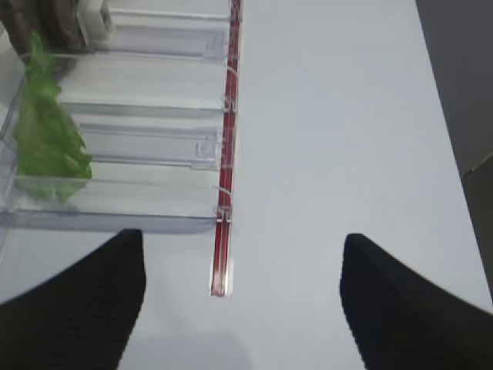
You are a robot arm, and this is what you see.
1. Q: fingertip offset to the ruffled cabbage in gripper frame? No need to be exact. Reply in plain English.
Measured from the fingertips in the gripper frame, the ruffled cabbage lies 13 centimetres to the left, 0 centimetres up and 13 centimetres forward.
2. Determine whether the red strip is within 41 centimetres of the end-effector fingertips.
yes
